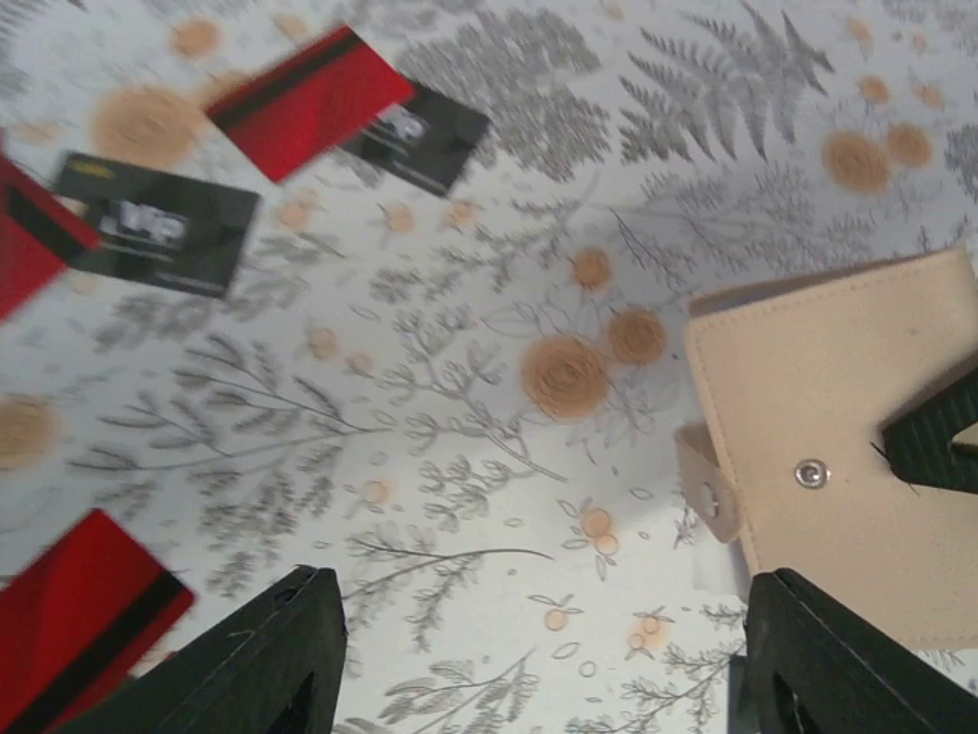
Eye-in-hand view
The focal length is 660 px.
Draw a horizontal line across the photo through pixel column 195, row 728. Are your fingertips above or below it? above
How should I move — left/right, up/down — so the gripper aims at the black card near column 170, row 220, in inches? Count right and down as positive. (-6.5, -0.3)
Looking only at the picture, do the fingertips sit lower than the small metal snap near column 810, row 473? yes
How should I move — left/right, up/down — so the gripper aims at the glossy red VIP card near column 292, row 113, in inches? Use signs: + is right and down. (-4.8, -1.9)
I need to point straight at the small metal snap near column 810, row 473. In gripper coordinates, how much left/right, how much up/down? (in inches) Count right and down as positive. (+2.9, +1.4)
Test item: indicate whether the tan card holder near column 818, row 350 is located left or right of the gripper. right
